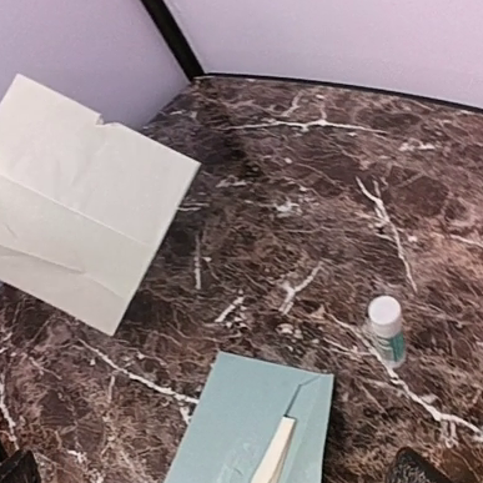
- If the gripper must move away from the envelope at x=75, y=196, should it shift left or right in this view?
- right
- To come at the envelope from its side facing the gripper, should you approach it from its left or right, in the camera's view?
- right
